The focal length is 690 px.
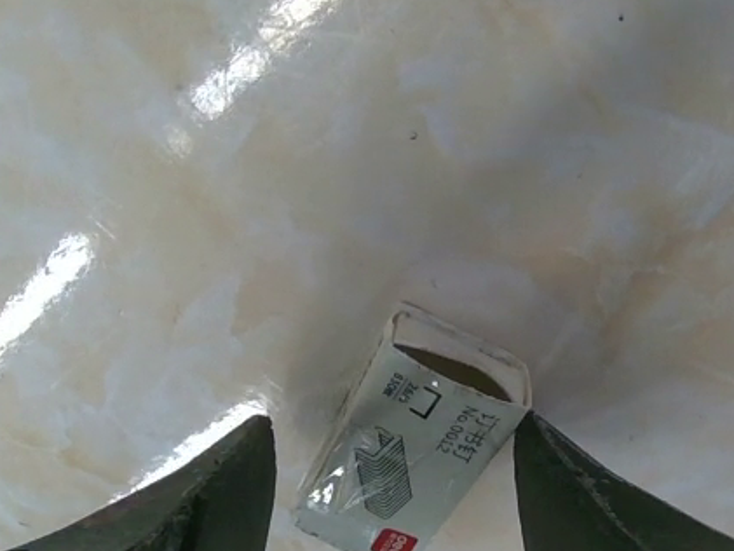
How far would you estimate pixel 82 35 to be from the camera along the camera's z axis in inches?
5.09

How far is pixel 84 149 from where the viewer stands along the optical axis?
0.14 m

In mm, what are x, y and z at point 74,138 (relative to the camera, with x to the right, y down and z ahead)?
(-57, -26, 139)

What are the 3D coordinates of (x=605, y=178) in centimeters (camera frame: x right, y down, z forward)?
(4.3, -1.7, 12.3)

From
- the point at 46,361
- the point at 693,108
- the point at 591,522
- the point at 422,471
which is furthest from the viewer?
the point at 46,361

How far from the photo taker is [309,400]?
156mm

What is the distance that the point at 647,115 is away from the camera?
117 mm

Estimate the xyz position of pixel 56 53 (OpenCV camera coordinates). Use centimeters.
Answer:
(-5.6, -4.0, 13.2)

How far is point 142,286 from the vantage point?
0.15 m

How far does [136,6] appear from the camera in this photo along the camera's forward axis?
125mm

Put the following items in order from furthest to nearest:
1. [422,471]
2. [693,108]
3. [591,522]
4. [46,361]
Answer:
[46,361], [422,471], [693,108], [591,522]

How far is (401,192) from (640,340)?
57 mm

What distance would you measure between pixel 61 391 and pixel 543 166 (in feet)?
0.41

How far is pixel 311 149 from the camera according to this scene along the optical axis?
0.13 m

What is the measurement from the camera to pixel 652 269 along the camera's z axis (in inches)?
5.04

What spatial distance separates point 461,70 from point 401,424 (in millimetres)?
66

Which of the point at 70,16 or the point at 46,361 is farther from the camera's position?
the point at 46,361

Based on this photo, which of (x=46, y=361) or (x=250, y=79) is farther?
(x=46, y=361)

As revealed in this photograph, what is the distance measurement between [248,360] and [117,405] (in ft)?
0.12

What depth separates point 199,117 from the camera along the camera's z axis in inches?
5.20

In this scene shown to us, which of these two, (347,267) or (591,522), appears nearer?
(591,522)

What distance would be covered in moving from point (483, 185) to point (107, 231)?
7.8 cm

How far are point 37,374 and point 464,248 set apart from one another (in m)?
0.11
